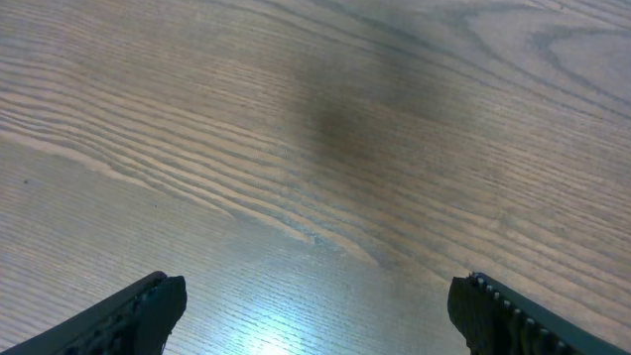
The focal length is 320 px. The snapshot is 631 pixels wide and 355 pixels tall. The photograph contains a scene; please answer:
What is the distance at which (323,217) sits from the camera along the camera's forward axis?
0.950 feet

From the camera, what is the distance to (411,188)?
0.291m

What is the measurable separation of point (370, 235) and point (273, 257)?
8.8 centimetres

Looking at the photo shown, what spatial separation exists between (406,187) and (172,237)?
0.710 feet

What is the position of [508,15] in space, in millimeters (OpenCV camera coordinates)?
(192, -162, 316)

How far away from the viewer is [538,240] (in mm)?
280

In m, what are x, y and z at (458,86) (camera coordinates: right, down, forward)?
(0.137, -0.087, 0.306)

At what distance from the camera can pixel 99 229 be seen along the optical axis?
0.967ft

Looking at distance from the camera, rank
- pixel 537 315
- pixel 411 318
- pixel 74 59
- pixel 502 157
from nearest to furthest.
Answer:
pixel 537 315 → pixel 411 318 → pixel 502 157 → pixel 74 59

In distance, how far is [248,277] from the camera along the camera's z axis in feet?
0.929

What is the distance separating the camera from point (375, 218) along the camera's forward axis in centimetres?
28.8

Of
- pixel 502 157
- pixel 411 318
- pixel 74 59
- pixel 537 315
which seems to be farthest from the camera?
pixel 74 59

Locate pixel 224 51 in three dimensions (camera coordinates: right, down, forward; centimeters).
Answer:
(-9.0, -12.6, 32.0)

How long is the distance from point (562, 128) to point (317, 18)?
0.256 m

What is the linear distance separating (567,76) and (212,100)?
34.2cm

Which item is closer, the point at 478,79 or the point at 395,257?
the point at 395,257

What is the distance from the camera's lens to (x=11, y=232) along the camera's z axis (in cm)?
29.7

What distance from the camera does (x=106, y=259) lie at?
29.0 centimetres

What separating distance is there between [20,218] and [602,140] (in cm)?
54.5

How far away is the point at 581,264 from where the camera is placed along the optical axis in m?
0.275

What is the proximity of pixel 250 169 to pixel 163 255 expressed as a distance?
11.0cm

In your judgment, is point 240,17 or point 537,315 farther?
point 240,17
